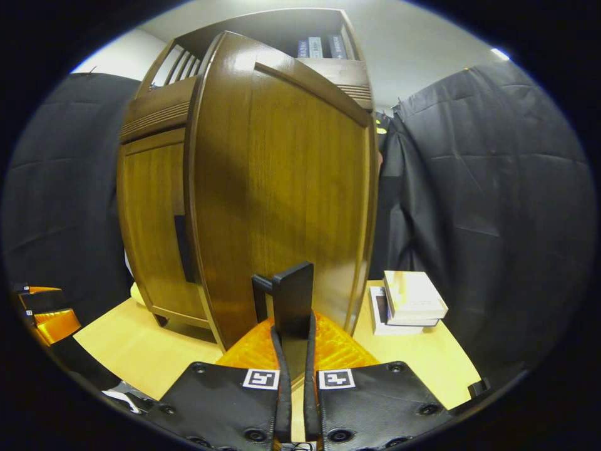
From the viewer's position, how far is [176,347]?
1.282 feet

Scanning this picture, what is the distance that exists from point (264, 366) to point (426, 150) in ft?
4.244

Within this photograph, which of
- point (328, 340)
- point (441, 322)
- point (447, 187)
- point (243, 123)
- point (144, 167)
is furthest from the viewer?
point (447, 187)

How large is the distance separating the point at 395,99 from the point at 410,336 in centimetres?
177.6

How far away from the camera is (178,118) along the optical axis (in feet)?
0.945

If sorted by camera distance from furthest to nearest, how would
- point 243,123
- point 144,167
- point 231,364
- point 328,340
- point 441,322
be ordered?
point 441,322 → point 144,167 → point 243,123 → point 328,340 → point 231,364

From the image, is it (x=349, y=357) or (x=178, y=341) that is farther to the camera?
(x=178, y=341)

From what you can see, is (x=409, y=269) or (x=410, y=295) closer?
(x=410, y=295)

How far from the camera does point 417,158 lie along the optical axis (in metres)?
1.047

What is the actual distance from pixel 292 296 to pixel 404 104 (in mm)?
1634

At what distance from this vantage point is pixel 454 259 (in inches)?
29.71

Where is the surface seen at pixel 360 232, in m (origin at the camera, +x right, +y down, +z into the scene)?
(0.100, 0.012, 0.320)

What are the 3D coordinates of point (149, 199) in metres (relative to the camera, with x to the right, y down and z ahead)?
(-0.316, -0.065, 0.332)

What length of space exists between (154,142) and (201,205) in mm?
363

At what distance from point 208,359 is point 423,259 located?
118.5 cm

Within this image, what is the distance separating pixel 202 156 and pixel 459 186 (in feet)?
3.334

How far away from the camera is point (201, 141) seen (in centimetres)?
9.6

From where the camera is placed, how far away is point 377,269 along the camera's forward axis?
1111mm

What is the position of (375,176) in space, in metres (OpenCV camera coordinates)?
(0.121, -0.091, 0.301)

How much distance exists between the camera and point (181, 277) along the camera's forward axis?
37.9 cm

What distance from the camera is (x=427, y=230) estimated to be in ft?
3.230

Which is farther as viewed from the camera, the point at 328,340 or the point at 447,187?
the point at 447,187

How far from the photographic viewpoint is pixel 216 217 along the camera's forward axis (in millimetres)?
116
